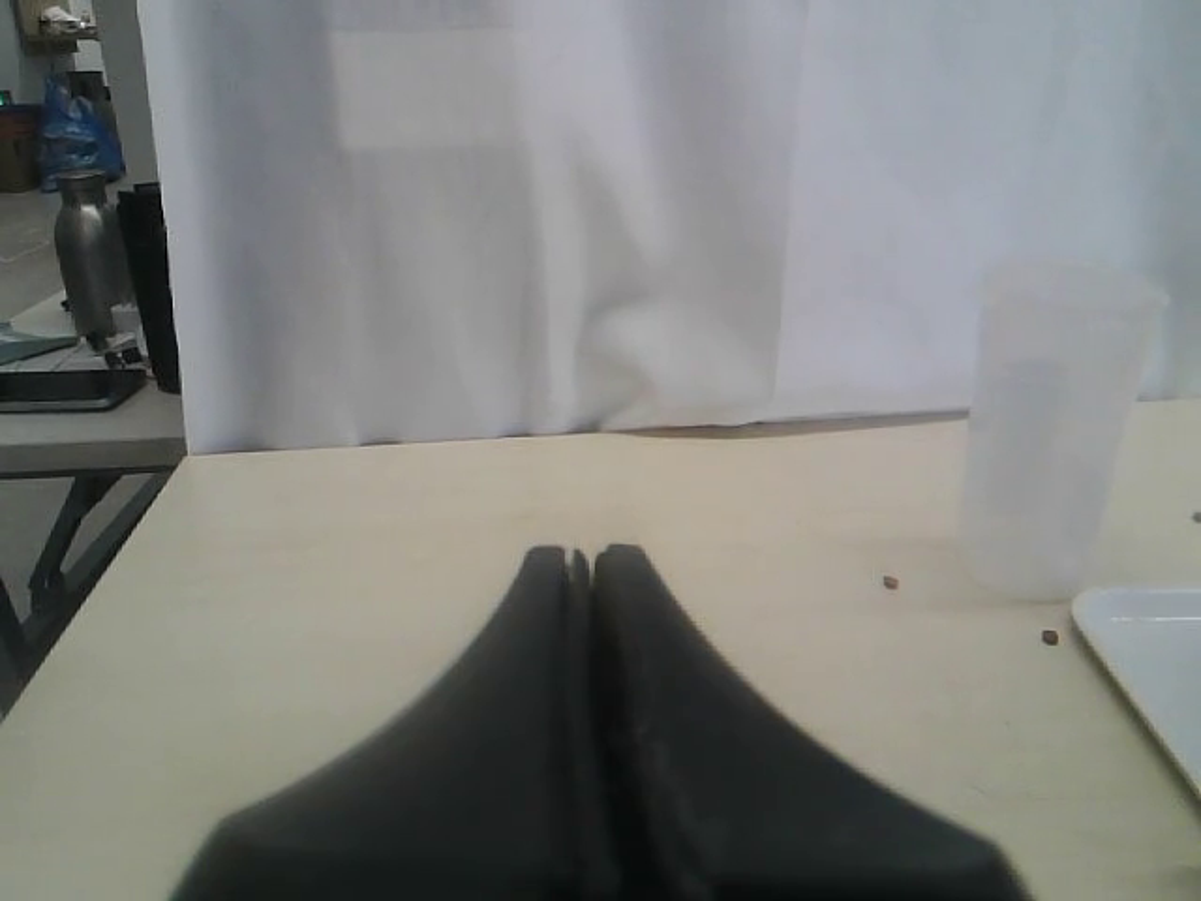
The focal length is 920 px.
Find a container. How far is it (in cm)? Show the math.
Position in the image: (1051, 434)
Edge pixels: (1030, 600), (1079, 260)
Apparent size = sqrt((1079 - 1030)^2 + (600 - 260)^2) = 344 px
Physical size ≈ 18.4 cm
Depth = focal length * physical size / apparent size = 920 * 18.4 / 344 = 49.2 cm
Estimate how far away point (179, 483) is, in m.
0.677
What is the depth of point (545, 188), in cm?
64.5
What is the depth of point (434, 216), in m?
0.652
